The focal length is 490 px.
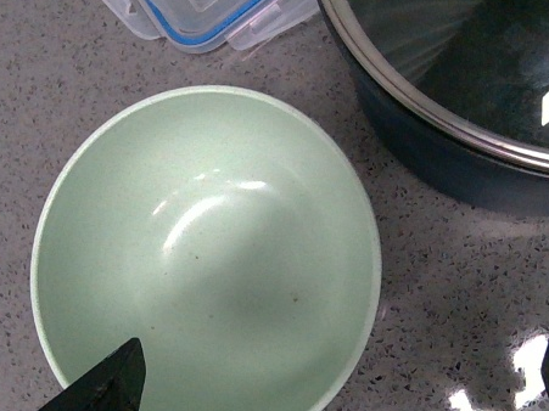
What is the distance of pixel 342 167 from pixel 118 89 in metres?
0.16

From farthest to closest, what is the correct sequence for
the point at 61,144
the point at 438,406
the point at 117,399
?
the point at 61,144 > the point at 438,406 > the point at 117,399

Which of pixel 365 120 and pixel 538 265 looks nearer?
pixel 538 265

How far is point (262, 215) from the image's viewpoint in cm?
22.8

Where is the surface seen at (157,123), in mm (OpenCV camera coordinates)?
(-49, -34, 207)

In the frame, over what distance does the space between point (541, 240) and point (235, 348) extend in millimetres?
140

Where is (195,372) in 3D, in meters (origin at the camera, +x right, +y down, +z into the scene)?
(-0.034, 0.073, 0.207)

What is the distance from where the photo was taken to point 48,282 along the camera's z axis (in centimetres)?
19.0

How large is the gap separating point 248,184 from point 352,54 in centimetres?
10.1

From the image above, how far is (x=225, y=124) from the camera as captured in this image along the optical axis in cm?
20.8

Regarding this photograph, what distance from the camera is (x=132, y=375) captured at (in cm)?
9.3

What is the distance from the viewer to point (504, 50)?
210 millimetres

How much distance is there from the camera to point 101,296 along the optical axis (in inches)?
8.24

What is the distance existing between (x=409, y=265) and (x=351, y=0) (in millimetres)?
112

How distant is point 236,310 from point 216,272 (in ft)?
0.07

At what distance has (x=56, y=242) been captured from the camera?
7.71 inches

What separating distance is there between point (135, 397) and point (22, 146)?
224 millimetres

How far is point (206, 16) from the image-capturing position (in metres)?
0.24

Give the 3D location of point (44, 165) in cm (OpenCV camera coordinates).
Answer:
(-12.5, -2.1, 26.9)

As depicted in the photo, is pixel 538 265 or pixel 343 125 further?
pixel 343 125

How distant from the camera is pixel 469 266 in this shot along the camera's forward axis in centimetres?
20.3

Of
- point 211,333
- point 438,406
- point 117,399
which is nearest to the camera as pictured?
point 117,399
